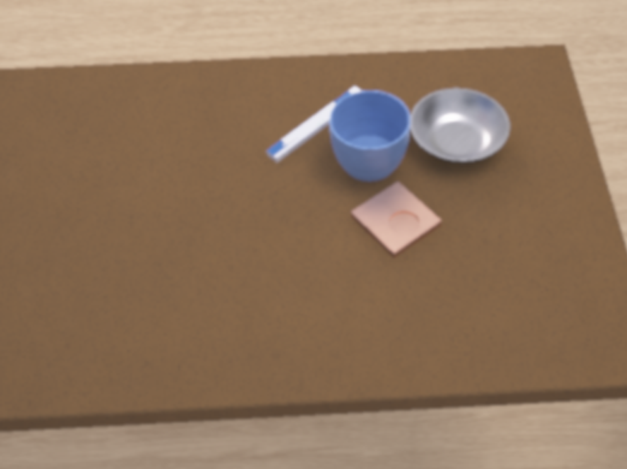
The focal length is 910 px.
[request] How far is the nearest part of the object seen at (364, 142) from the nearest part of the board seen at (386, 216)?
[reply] roughly 1.5 cm
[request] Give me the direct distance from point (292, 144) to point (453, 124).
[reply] roughly 20.2 cm
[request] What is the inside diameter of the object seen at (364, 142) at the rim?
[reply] roughly 8.9 cm
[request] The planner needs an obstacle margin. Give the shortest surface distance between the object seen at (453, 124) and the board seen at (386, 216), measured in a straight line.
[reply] roughly 5.0 cm
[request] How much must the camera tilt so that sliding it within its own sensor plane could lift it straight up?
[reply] roughly 53°
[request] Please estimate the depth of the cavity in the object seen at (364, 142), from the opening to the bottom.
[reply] roughly 6.5 cm
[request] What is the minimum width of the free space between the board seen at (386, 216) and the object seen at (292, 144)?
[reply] roughly 12.3 cm
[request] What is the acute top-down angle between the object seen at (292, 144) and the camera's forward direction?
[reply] roughly 49°
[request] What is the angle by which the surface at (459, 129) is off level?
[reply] roughly 1°
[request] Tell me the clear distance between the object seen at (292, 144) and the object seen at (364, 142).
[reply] roughly 4.0 cm
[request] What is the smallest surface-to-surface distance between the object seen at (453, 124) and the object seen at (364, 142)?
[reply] roughly 1.0 cm
